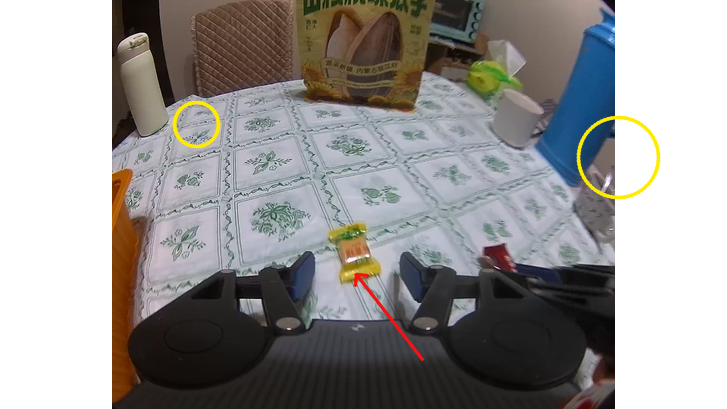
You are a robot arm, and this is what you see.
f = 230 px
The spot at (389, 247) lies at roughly 19.4 centimeters from the camera.
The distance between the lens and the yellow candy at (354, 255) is 17.6 centimeters.
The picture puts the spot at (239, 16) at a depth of 62.1 centimeters.
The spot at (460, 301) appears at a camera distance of 16.2 centimeters.
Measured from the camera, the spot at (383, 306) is 15.9 centimeters away.
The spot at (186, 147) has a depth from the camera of 25.6 centimeters.
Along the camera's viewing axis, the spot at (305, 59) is 30.2 centimeters out.
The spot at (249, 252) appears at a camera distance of 17.6 centimeters.
